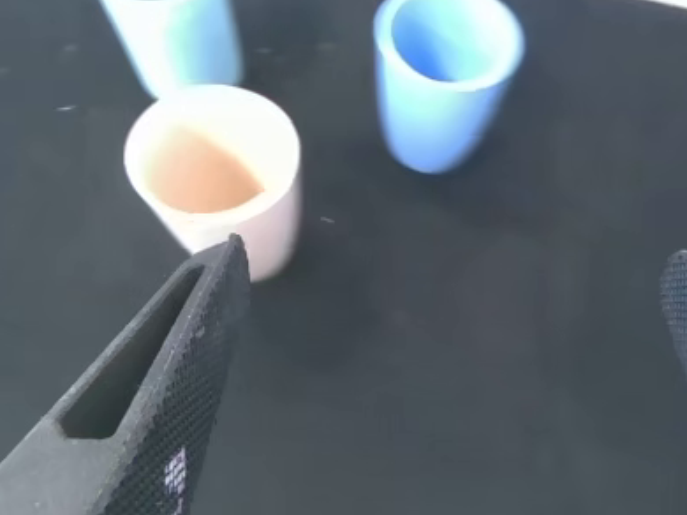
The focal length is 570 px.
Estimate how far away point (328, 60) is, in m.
0.43
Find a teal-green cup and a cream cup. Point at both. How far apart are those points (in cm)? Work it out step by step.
Teal-green cup: pixel (169, 16), depth ≈ 31.9 cm
Cream cup: pixel (214, 175), depth ≈ 33.0 cm
Gap in the image plane ≈ 9.0 cm
Depth gap = 33.0 - 31.9 = 1.1 cm
Total distance = sqrt(gap in the image plane^2 + depth gap^2) = sqrt(9.0^2 + 1.1^2) = 9.1 cm
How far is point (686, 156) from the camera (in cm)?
43.8
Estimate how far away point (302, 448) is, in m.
0.32
